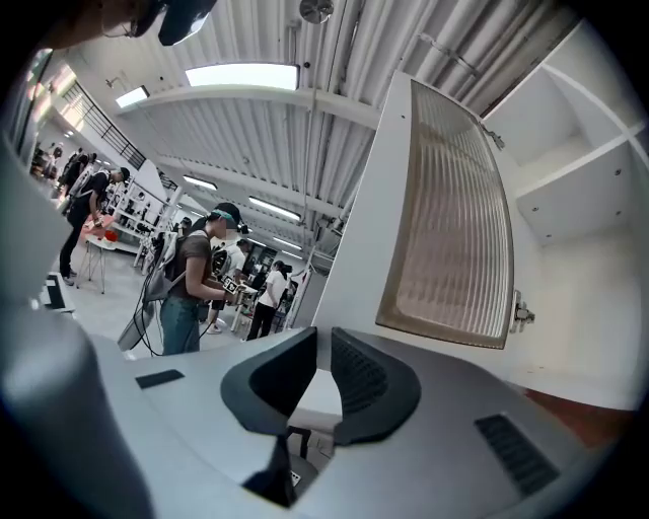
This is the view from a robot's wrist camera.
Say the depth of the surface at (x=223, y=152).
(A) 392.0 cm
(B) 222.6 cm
(B)
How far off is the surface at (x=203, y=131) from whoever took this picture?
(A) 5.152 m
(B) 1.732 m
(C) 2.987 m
(B)
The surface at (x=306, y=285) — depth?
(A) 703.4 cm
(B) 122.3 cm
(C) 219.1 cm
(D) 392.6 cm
(C)
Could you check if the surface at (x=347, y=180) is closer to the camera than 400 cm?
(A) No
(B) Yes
(B)
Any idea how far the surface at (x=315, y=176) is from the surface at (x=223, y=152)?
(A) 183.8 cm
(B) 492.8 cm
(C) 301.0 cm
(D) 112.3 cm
(A)
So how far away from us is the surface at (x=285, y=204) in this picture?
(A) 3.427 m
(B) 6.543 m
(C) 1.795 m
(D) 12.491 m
(A)
